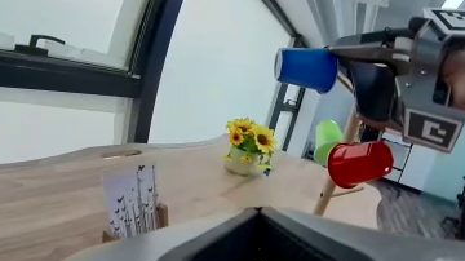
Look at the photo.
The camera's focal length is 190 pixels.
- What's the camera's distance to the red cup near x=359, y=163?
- 24.3 cm
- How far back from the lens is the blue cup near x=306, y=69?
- 26.2 cm
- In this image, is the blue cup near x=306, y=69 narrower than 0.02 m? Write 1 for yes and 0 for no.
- 0
